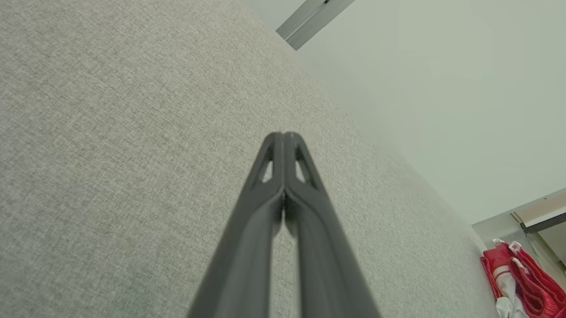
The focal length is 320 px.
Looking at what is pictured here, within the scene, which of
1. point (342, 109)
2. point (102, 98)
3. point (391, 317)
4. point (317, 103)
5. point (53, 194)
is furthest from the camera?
point (342, 109)

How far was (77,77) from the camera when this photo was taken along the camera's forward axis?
0.168 m

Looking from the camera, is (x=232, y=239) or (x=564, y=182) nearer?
(x=232, y=239)

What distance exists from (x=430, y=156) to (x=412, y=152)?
5.9 centimetres

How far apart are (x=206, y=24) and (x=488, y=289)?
1.829ft

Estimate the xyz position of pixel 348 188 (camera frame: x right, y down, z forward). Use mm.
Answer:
(65, 29, 321)

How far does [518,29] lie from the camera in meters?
0.688

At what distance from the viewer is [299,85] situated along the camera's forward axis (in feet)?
1.183

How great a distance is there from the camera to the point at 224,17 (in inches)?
12.35

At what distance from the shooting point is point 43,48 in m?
0.161

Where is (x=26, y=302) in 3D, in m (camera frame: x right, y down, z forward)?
(-0.101, 0.057, 0.122)

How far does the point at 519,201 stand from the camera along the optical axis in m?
1.089

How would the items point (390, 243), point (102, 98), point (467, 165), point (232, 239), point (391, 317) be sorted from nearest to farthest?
point (232, 239) < point (102, 98) < point (391, 317) < point (390, 243) < point (467, 165)

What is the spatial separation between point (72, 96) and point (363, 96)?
77.7cm

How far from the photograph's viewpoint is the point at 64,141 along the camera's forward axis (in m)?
0.151

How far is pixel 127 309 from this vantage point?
146mm

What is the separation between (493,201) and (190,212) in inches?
47.48

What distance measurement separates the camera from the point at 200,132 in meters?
0.215

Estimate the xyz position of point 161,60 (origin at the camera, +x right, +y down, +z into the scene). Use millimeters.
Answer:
(-88, -72, 218)

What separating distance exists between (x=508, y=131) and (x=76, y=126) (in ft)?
3.436

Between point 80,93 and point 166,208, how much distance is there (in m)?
0.080

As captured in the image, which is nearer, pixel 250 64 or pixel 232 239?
pixel 232 239

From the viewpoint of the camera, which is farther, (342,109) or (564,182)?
(564,182)
